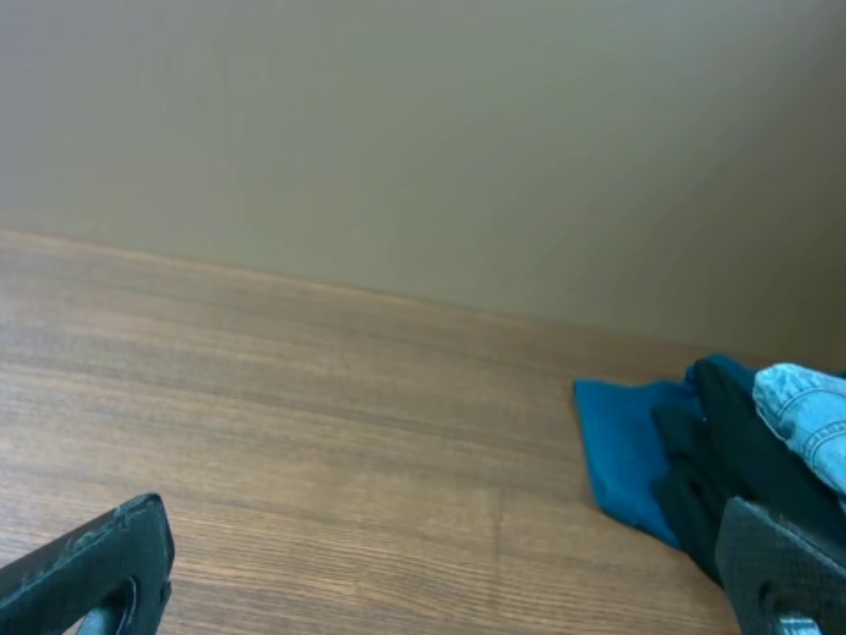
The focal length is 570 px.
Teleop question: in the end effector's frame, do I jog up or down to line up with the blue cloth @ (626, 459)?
down

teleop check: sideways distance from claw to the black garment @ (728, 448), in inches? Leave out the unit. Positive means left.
-7.1

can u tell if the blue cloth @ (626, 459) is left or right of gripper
right

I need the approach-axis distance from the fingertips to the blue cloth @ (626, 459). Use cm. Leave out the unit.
27.0

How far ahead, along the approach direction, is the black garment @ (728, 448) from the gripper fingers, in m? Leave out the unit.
0.242

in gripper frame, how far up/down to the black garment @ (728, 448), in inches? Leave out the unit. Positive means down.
6.7

